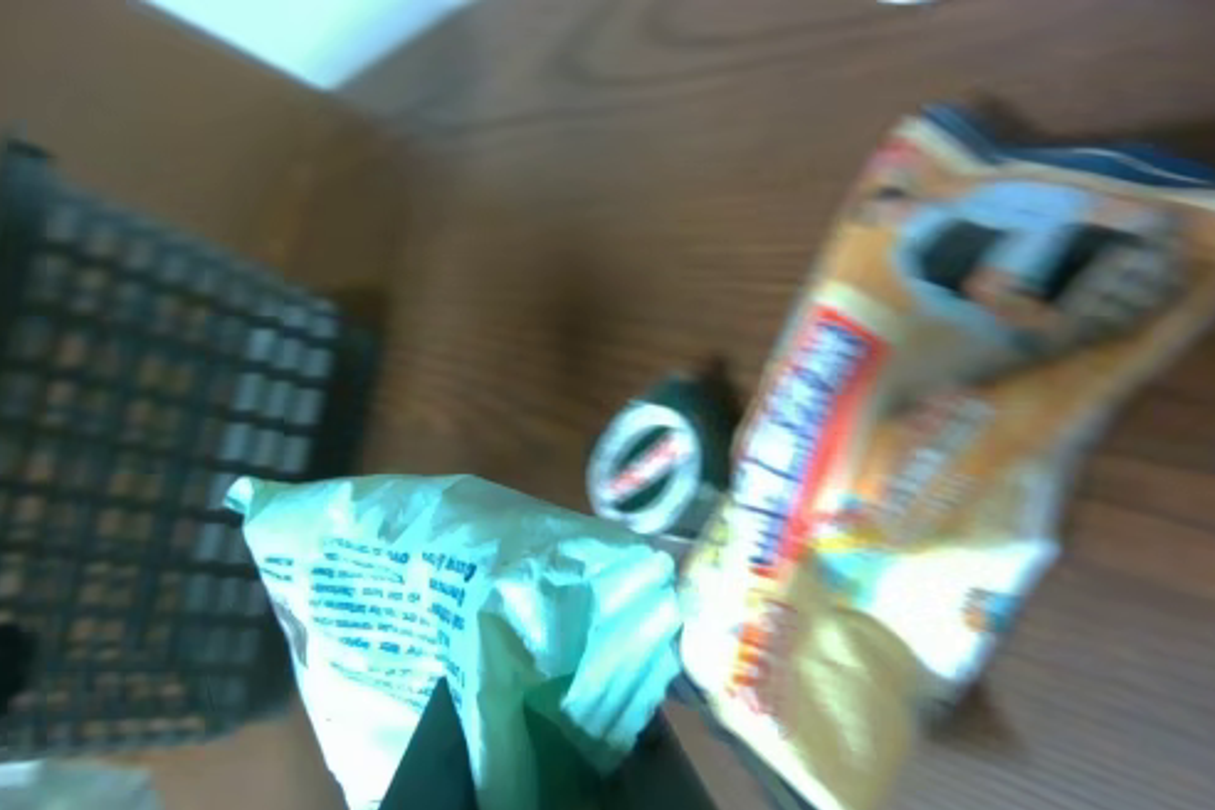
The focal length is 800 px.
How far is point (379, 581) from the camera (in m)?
0.108
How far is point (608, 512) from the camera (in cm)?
34.2
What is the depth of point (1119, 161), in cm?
19.4
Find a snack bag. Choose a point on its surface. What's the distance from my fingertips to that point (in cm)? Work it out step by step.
Where the fingertips would meet: pixel (512, 735), depth ≈ 9.5 cm
Snack bag: pixel (1028, 270), depth ≈ 18.6 cm
Forward = object depth − fingertip depth = 18.6 − 9.5 = 9.1 cm
Right of the fingertips ≈ 12.1 cm
Down from the fingertips ≈ -7.5 cm
Total distance = √(forward² + right² + down²) = √(9.1² + 12.1² + (-7.5)²) = 16.9 cm
